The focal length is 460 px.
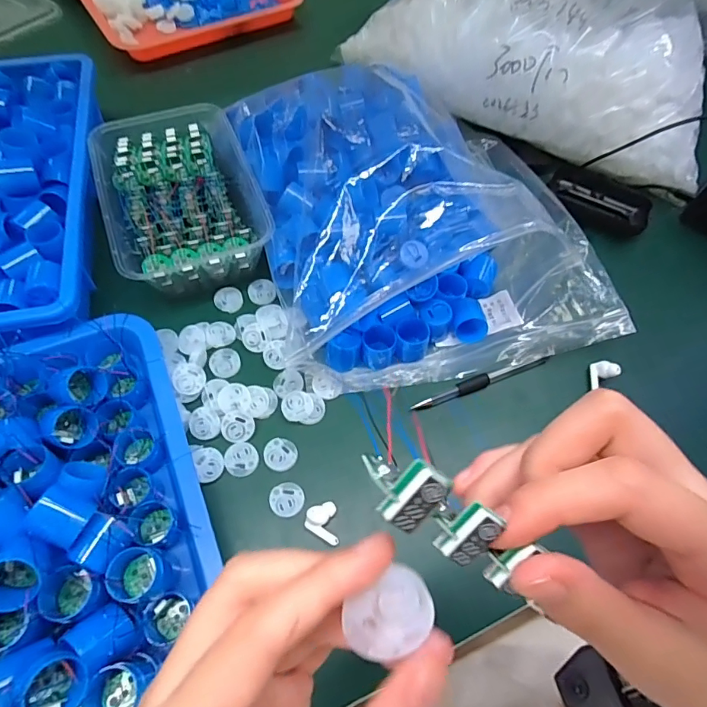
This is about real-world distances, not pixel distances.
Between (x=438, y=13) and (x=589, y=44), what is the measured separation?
6.37 inches

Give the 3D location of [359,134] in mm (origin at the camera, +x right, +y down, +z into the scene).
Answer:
(6, -238, 501)

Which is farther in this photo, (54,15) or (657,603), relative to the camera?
(54,15)

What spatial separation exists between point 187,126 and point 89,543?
40.7 cm

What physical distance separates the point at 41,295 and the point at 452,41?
18.30 inches

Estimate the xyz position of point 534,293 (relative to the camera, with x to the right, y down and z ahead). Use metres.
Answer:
(0.157, -0.052, 0.400)

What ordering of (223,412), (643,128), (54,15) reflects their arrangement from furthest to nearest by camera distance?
1. (54,15)
2. (643,128)
3. (223,412)

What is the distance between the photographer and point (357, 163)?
499mm

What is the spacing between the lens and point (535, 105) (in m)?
0.476

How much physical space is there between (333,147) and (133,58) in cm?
36.1

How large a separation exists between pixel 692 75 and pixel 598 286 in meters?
0.266

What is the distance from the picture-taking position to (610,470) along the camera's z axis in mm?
129

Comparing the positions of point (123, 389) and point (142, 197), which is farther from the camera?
point (142, 197)

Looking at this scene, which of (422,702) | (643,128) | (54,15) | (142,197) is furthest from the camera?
(54,15)

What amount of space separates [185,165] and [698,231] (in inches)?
22.02

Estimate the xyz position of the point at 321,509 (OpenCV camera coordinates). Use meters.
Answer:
(-0.024, 0.116, 0.342)

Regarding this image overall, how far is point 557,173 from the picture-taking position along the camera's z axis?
52.3 cm

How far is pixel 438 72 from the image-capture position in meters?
0.515

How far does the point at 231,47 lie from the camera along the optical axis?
2.195 feet

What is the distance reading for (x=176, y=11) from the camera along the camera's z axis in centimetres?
66.6

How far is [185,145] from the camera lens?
465 millimetres

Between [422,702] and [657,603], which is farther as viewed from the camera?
[657,603]

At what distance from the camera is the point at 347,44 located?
60.6 centimetres
